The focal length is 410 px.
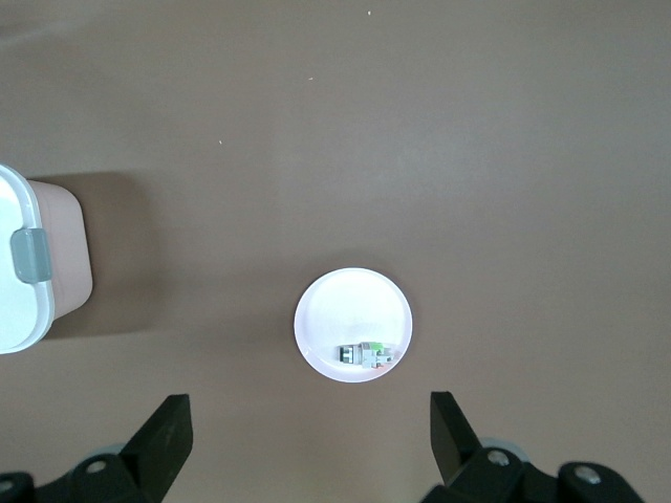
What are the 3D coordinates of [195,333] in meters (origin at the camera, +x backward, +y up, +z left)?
(-0.654, -0.130, 0.230)

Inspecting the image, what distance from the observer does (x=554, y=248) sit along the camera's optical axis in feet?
2.081

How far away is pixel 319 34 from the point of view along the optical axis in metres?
0.599

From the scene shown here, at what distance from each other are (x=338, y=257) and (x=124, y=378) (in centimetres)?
40.6

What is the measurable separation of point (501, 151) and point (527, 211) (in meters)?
0.101

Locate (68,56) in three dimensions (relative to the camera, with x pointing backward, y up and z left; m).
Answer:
(-0.605, 0.297, 0.405)

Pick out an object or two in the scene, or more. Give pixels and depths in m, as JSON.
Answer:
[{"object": "box", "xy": [21, 314], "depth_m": 0.492}, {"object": "green switch", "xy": [365, 355], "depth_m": 0.628}]

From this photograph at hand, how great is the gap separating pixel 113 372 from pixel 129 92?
1.464 ft

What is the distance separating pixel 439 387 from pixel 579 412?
0.237 metres

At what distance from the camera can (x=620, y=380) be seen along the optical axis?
658 millimetres

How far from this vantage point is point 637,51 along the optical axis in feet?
1.965

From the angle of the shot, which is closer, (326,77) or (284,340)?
(326,77)

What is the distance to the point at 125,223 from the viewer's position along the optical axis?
63.3 centimetres

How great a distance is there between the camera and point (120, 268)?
2.106ft

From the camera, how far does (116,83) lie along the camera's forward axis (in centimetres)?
60.9

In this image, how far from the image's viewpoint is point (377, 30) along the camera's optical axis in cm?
59.8
